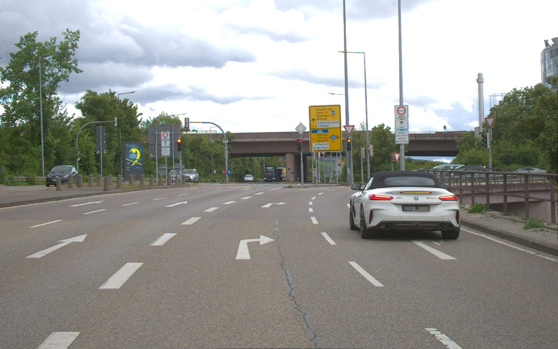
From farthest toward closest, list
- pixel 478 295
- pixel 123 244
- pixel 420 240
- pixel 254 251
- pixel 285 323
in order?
pixel 420 240, pixel 123 244, pixel 254 251, pixel 478 295, pixel 285 323

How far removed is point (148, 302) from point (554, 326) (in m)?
4.16

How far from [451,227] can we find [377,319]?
8738 mm

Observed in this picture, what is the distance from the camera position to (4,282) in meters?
12.3

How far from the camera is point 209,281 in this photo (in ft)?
41.1

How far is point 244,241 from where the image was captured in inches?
737

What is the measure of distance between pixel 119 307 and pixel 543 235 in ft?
34.4

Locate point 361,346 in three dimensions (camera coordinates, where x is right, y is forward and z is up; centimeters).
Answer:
(69, 824, -144)

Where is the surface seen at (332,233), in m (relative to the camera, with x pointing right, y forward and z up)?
(1.14, 20.61, -1.28)

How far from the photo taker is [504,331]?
28.9ft

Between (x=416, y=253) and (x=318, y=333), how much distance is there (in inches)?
303

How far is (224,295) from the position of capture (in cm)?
1124

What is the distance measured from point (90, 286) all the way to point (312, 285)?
2.69 meters

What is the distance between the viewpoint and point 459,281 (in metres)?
12.7

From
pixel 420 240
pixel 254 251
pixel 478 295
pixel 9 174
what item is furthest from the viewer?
pixel 9 174

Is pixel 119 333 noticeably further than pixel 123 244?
No

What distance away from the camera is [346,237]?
65.0 ft

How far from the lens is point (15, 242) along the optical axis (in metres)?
18.0

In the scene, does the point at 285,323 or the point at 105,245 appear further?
the point at 105,245

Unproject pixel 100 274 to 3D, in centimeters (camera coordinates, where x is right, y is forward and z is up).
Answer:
(-235, 1328, -137)

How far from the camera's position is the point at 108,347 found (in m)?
8.11

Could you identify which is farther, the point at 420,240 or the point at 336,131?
the point at 336,131

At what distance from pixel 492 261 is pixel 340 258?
7.58ft
